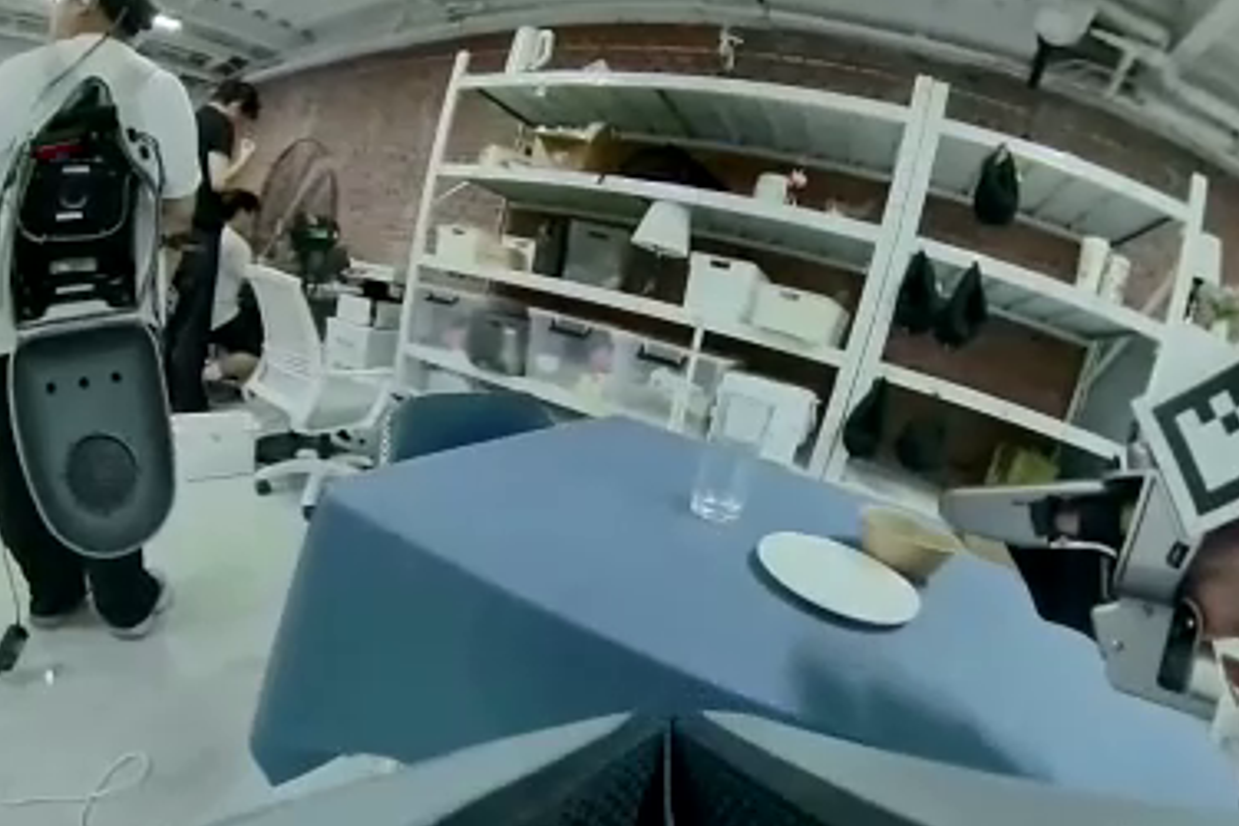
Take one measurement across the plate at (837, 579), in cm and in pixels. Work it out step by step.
Actual size ~ 15.0 cm
Edges: (762, 542), (913, 617)
Size in pixels = sqrt((913 - 762)**2 + (617 - 542)**2) = 169 px
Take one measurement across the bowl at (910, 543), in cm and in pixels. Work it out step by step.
Actual size ~ 9.6 cm
Edges: (864, 515), (943, 563)
Size in pixels = sqrt((943 - 864)**2 + (563 - 515)**2) = 92 px
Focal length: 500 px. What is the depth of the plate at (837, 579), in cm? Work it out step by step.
Depth = focal length * actual size / size in pixels = 500 * 15.0 / 169 = 44.4 cm
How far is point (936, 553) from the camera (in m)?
0.456
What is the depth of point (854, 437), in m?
1.549
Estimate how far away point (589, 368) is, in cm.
190.1
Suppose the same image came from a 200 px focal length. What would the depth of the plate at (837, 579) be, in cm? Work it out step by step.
Depth = focal length * actual size / size in pixels = 200 * 15.0 / 169 = 17.8 cm
